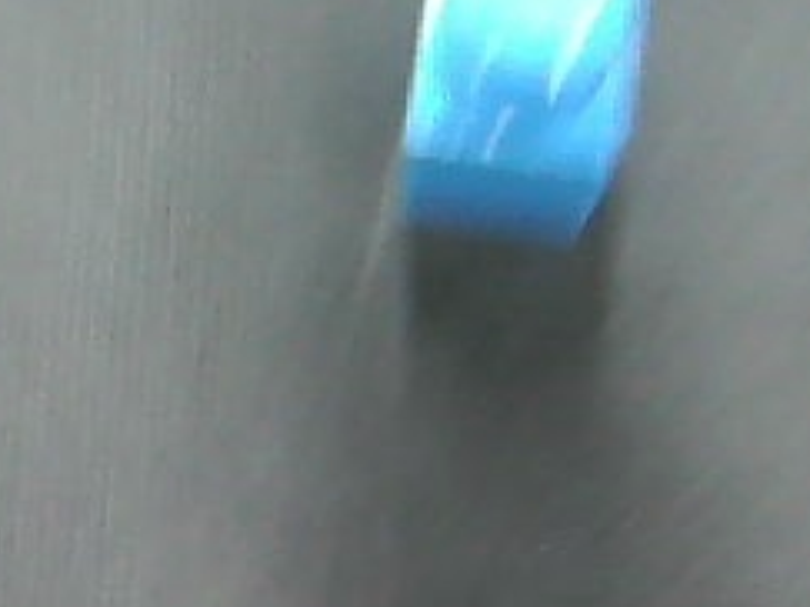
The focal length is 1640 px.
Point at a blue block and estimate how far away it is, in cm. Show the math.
Pixel: (531, 35)
Edges: (419, 47), (637, 78)
Size in pixels = √((637 - 419)² + (78 - 47)²) = 220 px
True size ≈ 3.3 cm
Distance from the camera = focal length · true size / size in pixels = 1640 · 3.3 / 220 = 24.6 cm
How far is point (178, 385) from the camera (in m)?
0.271
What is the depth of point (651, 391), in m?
0.279
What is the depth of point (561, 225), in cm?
27.7
